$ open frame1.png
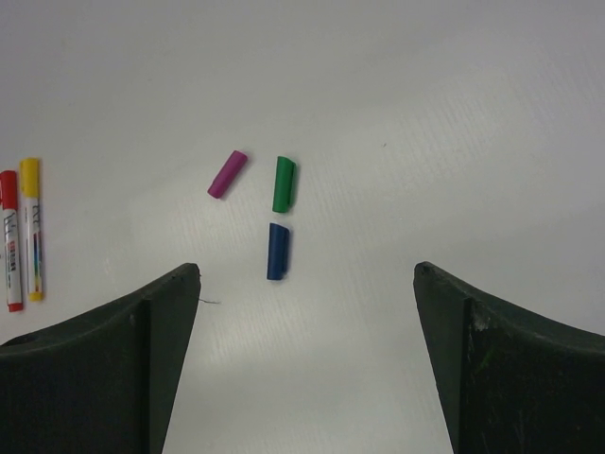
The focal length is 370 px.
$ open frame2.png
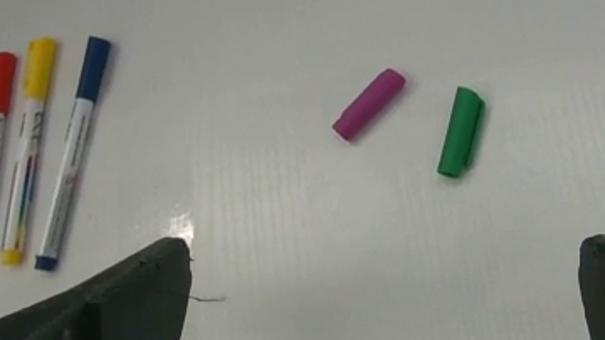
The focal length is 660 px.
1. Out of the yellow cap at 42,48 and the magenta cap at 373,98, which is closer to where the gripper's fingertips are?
The magenta cap
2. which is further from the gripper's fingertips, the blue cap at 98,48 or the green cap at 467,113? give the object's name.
The blue cap
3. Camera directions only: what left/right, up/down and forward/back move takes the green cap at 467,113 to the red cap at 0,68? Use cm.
Left: 27.8 centimeters, up: 3.9 centimeters, forward: 10.3 centimeters
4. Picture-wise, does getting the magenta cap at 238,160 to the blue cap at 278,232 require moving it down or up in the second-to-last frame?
Down
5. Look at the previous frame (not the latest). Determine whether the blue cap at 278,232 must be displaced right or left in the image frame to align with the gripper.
Right
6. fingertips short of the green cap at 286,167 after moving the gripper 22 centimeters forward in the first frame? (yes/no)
No
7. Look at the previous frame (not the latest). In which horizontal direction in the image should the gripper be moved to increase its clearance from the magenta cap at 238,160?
Right
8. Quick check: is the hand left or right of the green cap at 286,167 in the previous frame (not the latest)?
Right
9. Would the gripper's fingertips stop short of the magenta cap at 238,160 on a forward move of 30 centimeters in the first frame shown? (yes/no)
No
